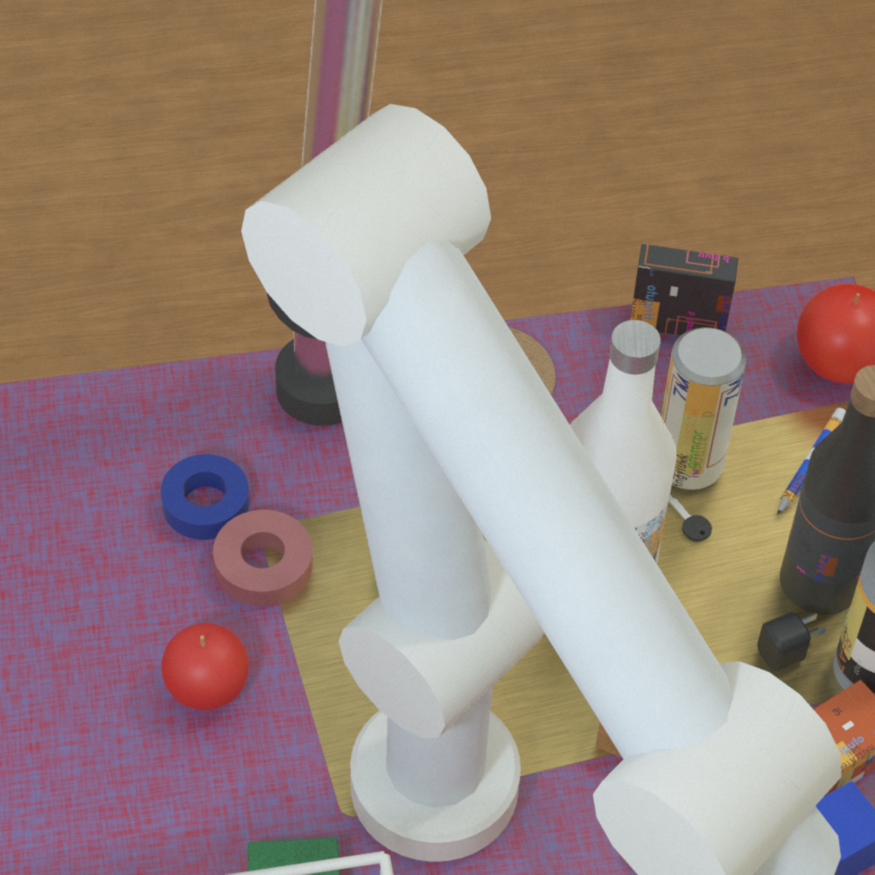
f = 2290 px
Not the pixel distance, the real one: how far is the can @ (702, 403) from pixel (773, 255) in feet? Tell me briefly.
The straight-line distance between the can @ (702, 403) and pixel (773, 255) is 5.1 feet.
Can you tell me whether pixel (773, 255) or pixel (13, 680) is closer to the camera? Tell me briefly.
From the camera's viewpoint, the closer of pixel (773, 255) and pixel (13, 680) is pixel (13, 680).
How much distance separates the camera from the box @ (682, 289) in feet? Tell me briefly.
The distance between the lens and the box @ (682, 289) is 5.8 feet.
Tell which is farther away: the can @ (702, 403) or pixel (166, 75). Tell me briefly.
Looking at the can @ (702, 403) and pixel (166, 75), the one further back is pixel (166, 75).
